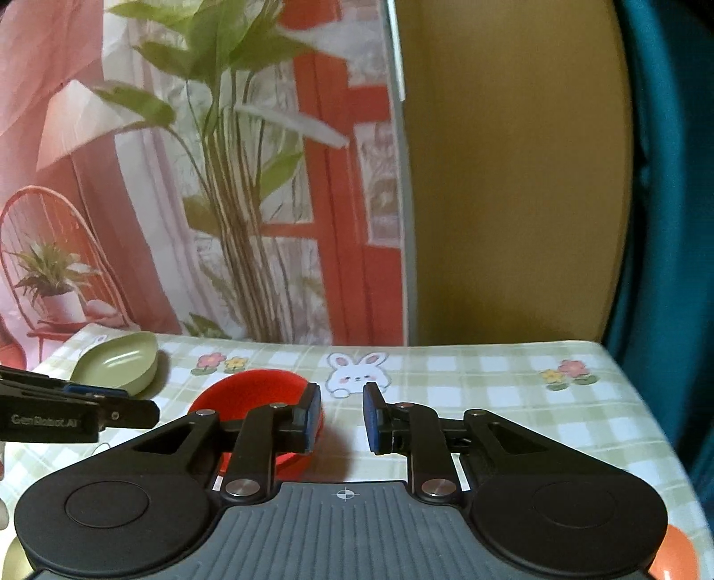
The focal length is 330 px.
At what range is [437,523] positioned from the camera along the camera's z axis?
47 mm

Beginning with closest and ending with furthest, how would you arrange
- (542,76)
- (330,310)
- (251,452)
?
(251,452), (542,76), (330,310)

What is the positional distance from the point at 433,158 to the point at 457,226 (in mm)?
94

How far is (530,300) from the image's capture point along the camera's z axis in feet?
1.377

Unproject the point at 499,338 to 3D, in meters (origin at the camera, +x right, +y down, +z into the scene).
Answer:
(0.236, 0.040, 0.460)

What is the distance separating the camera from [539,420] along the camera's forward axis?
0.280m

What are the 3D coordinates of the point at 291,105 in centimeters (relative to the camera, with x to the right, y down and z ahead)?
(-5.8, -24.2, 33.8)

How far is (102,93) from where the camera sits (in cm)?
32.4

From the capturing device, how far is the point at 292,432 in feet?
0.287

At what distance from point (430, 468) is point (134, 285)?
2.014 ft

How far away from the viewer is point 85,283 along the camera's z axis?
53.3cm

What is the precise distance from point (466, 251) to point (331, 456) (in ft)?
1.003

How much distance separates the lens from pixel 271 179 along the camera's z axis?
0.389 m

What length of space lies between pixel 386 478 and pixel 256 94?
0.430 meters

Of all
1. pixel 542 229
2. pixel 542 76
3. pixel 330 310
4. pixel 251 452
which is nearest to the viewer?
pixel 251 452

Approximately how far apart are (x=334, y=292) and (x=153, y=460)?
400 mm

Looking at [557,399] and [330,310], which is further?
[330,310]

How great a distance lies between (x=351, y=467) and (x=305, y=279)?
26.2 centimetres

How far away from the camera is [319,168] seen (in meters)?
0.376

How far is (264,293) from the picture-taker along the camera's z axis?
0.485 metres

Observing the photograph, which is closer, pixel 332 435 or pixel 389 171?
pixel 332 435

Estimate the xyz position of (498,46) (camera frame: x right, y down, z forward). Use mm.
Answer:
(186, -312, 268)

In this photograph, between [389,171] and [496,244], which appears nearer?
[389,171]
